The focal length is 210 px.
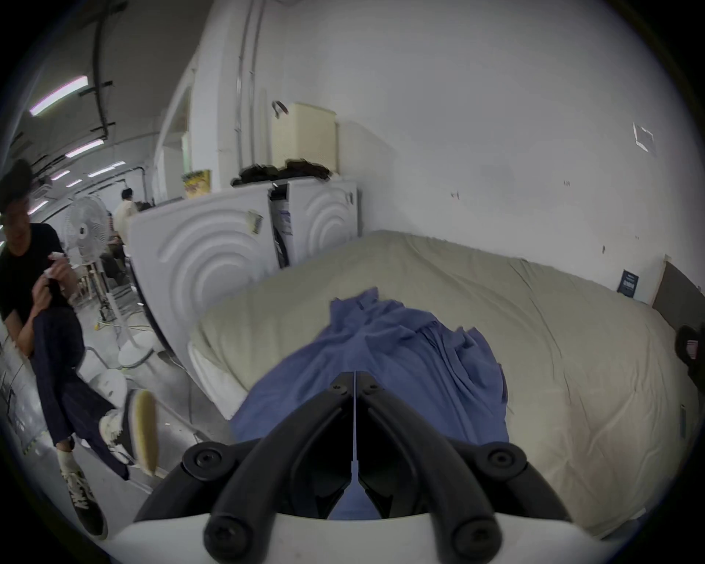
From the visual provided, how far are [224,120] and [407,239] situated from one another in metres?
1.62

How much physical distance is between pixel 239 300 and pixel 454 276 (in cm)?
65.3

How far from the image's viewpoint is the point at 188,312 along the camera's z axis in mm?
533

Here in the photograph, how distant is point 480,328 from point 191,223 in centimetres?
88.0

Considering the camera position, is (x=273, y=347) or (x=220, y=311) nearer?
(x=273, y=347)

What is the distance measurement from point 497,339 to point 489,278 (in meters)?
0.31

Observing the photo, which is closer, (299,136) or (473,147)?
(473,147)

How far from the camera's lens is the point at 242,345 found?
378 mm

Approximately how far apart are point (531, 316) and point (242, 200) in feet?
3.28

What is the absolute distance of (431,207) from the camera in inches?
44.24

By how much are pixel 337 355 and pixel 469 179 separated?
112.4 centimetres

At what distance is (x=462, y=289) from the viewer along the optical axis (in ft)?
1.79

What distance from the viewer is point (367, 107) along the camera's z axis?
1.03 m

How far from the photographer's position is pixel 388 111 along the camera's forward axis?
98.8cm

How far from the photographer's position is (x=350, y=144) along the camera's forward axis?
122.1 centimetres

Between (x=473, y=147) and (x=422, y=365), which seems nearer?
(x=422, y=365)

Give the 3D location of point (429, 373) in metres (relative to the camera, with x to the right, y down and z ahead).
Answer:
(0.125, 0.147, 0.304)

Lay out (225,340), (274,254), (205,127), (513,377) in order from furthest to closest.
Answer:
1. (205,127)
2. (274,254)
3. (225,340)
4. (513,377)

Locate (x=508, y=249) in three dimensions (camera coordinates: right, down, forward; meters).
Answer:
(0.876, -0.188, 0.951)

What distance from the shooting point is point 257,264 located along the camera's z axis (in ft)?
2.56

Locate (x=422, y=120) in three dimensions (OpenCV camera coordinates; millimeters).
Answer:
(398, -930, 919)

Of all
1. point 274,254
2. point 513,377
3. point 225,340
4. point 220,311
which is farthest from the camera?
point 274,254

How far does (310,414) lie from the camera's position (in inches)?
2.68
